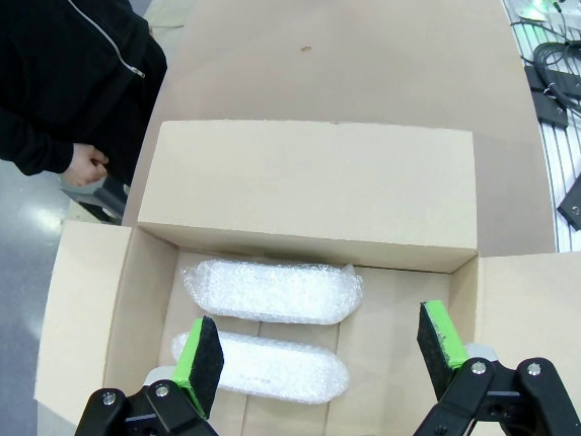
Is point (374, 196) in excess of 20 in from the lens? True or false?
False.

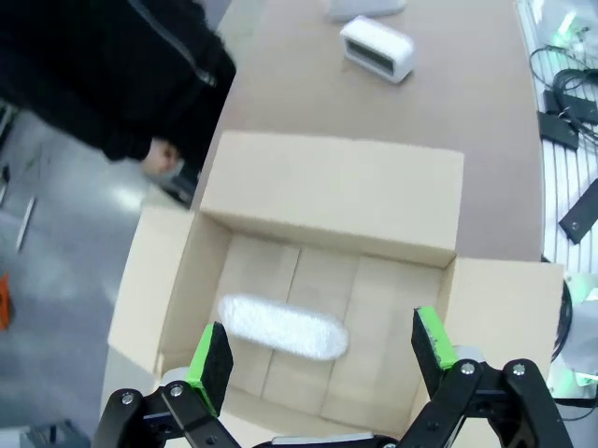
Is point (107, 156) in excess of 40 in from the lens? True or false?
False.

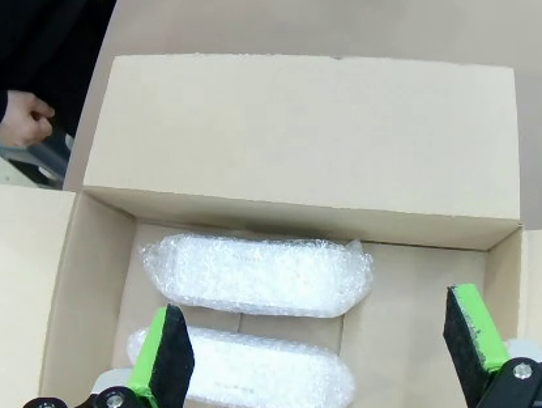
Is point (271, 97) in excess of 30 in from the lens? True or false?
False.

